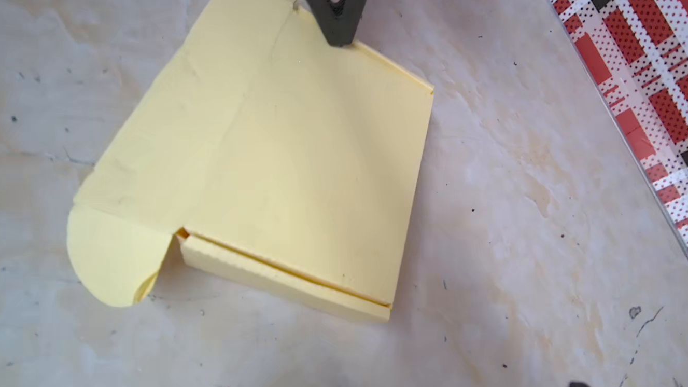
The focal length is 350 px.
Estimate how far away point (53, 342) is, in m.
0.148
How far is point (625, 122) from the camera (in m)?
0.486
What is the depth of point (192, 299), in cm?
17.5
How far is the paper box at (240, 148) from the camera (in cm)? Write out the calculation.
Physical size: about 14.4 cm
Edges: (123, 126), (415, 182)
Size in pixels = sqrt((415 - 123)^2 + (182 - 126)^2) = 297 px
Depth = focal length * physical size / size in pixels = 350 * 14.4 / 297 = 17.0 cm
